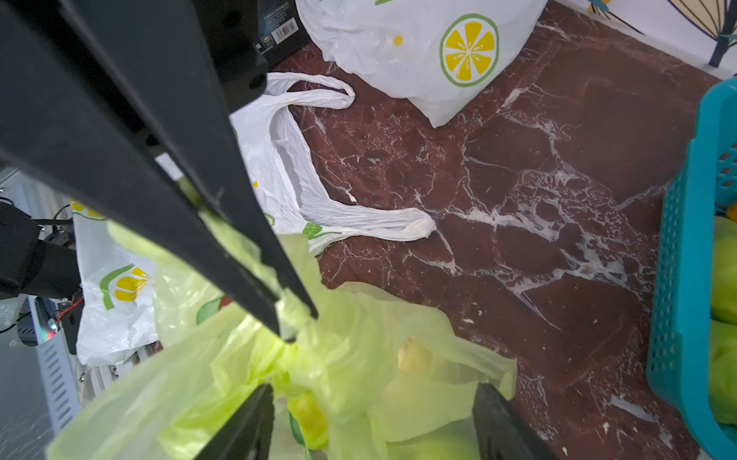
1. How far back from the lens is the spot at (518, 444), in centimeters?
~6.8 centimeters
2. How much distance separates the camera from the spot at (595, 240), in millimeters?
~308 millimeters
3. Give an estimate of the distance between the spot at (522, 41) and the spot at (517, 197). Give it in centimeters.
~16.0 centimeters
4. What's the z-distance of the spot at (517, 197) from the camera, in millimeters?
~341 millimeters
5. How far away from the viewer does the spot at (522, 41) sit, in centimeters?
~32.6 centimeters
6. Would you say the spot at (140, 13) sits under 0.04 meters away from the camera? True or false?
false
